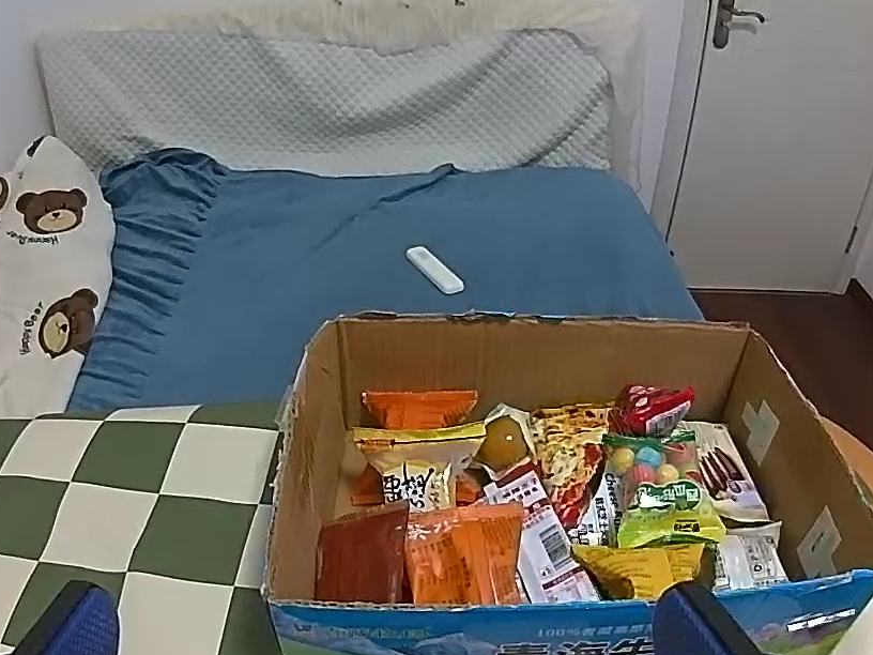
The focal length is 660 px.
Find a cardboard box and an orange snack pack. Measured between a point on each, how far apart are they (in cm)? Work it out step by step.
Cardboard box: at (345, 654), depth ≈ 30.1 cm
Orange snack pack: at (463, 552), depth ≈ 37.0 cm
Offset across the image ≈ 7.4 cm
Depth offset = 37.0 - 30.1 = 6.9 cm
Total distance = √(offset across the image² + depth offset²) = √(7.4² + 6.9²) = 10.1 cm
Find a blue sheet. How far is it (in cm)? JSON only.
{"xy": [231, 267], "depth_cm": 130.9}
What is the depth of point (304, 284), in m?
1.265
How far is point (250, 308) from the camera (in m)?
1.213
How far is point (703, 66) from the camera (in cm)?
148.9
